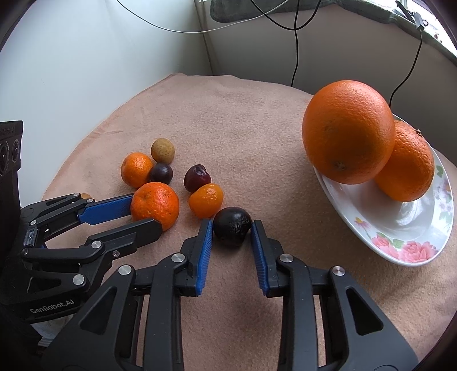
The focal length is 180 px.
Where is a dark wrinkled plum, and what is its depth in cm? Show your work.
Pixel: (232, 225)
Edge pixels: (214, 216), (247, 233)
Apparent span = √((247 - 214)² + (233 - 216)²) = 37 px
Actual span ≈ 2.5 cm
Depth = focal length · actual span / apparent span = 180 · 2.5 / 37 = 12.2 cm
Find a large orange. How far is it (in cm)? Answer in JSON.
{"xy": [347, 133], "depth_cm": 7.1}
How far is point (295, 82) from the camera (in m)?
0.346
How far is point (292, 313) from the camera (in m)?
0.046
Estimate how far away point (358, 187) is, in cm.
12.3
